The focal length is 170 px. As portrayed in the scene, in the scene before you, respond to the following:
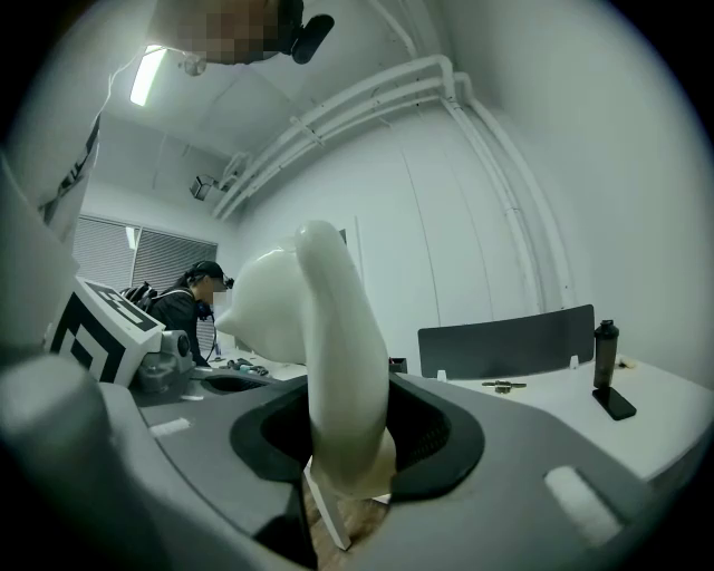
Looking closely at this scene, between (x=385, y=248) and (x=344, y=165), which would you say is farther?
(x=344, y=165)

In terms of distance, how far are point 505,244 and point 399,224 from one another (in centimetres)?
63.8

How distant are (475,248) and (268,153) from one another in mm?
1884

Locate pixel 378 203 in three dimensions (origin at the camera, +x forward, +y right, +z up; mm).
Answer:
(1116, 146, 579)

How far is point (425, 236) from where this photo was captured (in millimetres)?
954

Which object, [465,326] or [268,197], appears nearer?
[465,326]

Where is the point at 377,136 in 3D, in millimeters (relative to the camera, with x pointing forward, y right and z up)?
(1168, 168, 1282)

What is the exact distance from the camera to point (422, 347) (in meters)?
0.696

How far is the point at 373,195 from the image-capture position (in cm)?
114.2

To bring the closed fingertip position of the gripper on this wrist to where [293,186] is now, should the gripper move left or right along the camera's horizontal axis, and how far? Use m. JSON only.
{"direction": "left", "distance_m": 0.681}

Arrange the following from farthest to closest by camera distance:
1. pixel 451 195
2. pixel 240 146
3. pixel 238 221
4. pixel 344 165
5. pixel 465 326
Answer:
1. pixel 238 221
2. pixel 240 146
3. pixel 344 165
4. pixel 451 195
5. pixel 465 326

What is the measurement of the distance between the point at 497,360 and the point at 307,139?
2.004 m

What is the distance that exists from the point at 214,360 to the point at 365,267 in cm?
158.1

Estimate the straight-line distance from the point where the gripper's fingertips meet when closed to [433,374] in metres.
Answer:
0.731

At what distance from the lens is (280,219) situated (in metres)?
1.635

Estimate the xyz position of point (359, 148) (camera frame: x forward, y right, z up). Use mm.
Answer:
(1241, 15, 1198)

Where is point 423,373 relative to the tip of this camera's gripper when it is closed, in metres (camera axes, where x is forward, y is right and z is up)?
(0.576, 0.301, -0.342)

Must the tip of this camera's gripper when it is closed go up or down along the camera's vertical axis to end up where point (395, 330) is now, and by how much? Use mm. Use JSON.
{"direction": "down", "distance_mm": 223}

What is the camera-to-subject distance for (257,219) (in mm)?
1895

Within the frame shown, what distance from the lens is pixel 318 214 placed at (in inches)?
54.11

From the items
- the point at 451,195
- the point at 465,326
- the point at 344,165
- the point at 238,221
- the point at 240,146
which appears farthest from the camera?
the point at 238,221

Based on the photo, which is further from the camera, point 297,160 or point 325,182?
point 297,160

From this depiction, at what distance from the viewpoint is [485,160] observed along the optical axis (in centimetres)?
72.7

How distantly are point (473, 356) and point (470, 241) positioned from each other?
61.5 centimetres

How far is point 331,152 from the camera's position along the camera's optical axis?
139.4 cm

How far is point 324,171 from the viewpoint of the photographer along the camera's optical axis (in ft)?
4.613

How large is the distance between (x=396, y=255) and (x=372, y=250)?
0.575 feet
